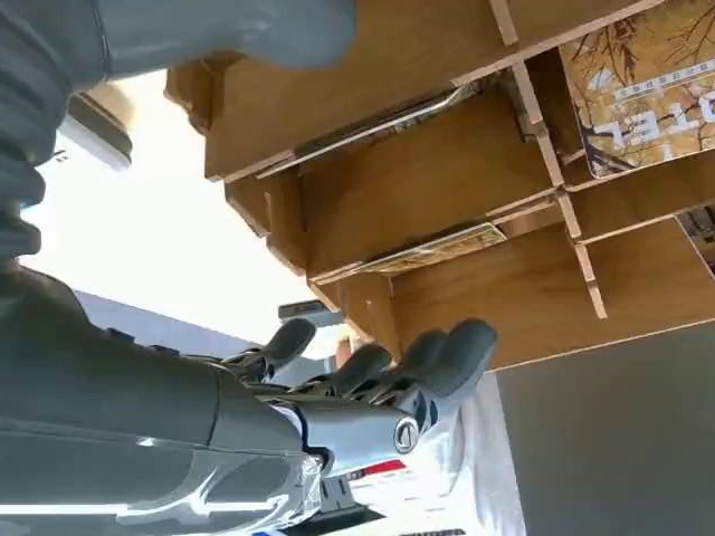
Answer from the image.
**What is the direct line distance between the spot at pixel (473, 46) and the spot at pixel (464, 214)? Give it in centimetres. Digits only.**
5.9

**So how far is the spot at pixel (499, 82) from the spot at pixel (695, 25)? Give it in centimetres. Digits only.**
6.6

**How distant is the spot at pixel (215, 143) from the spot at pixel (399, 87)? Give it in centimetres. Digits only.**
7.0

**What's the depth of the spot at pixel (215, 143) in this frame? Give it in centimetres. Digits only.**
17.4

**For the spot at pixel (499, 82) and the spot at pixel (399, 87), whose distance to the camera is larger?**
spot at pixel (499, 82)

